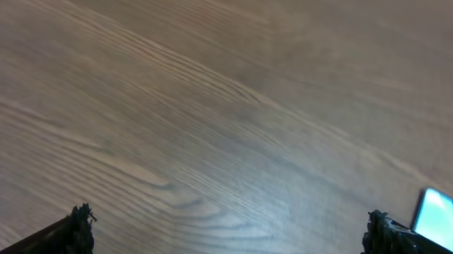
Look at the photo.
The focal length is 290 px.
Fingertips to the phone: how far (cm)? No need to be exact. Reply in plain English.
Distance from the fingertips to the phone: 38 cm.
